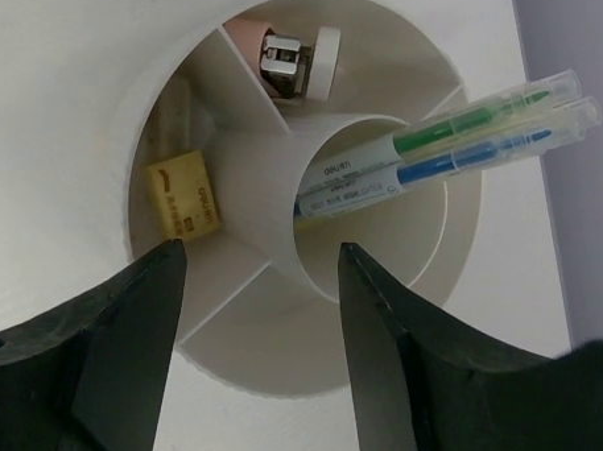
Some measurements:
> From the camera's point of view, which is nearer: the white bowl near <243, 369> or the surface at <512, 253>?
That's the white bowl near <243, 369>.
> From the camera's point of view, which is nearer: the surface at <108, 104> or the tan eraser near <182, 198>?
That's the tan eraser near <182, 198>.
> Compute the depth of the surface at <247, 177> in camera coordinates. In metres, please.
That's 0.181 m.
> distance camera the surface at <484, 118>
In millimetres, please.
About 151 mm.
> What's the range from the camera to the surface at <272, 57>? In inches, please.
About 7.5 in.
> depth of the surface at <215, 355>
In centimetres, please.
Its depth is about 19.3 cm.
